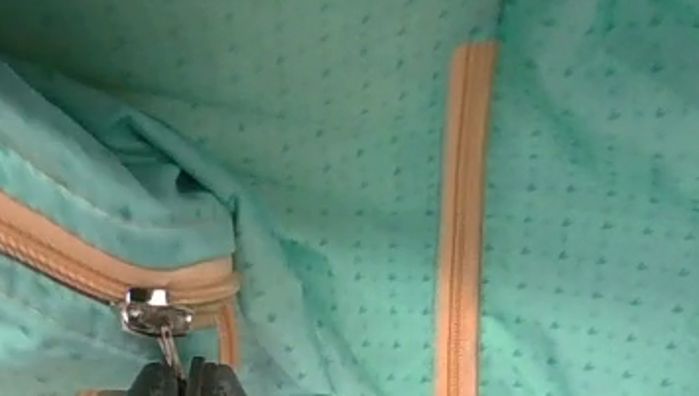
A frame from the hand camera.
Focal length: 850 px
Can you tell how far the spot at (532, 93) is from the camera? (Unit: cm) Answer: 21.8 cm
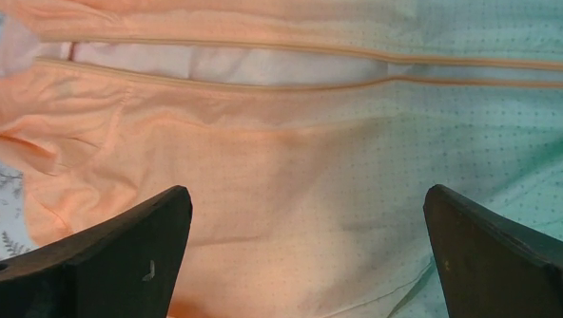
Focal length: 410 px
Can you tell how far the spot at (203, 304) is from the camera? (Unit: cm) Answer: 33.2 cm
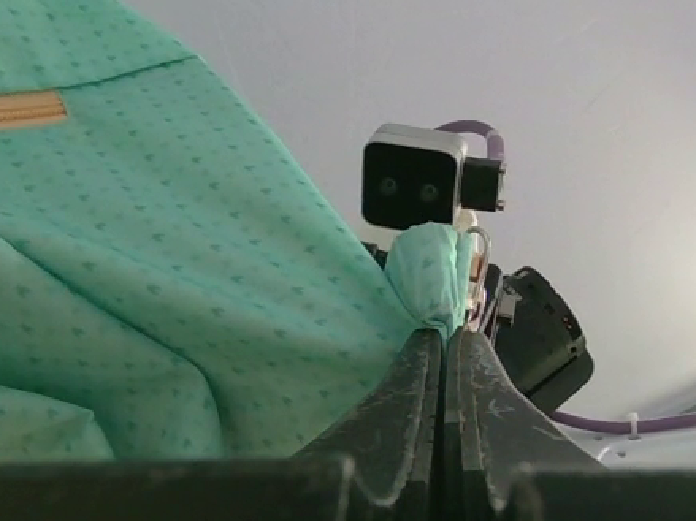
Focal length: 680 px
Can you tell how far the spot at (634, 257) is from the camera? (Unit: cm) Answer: 68.2 cm
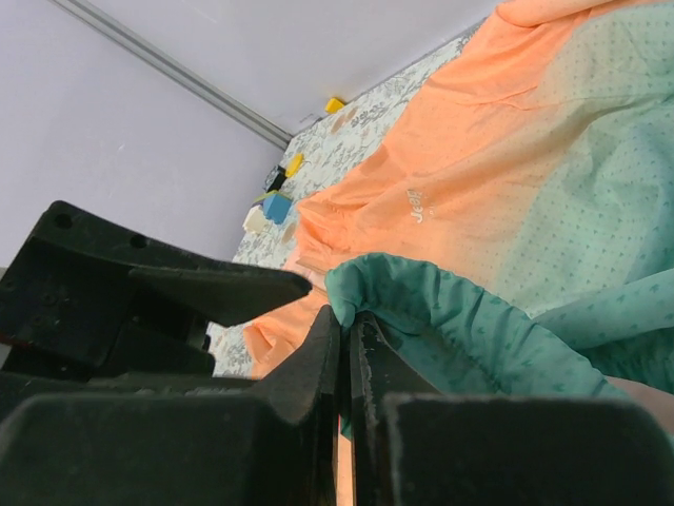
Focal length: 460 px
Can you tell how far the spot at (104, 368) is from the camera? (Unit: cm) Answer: 19.8 cm
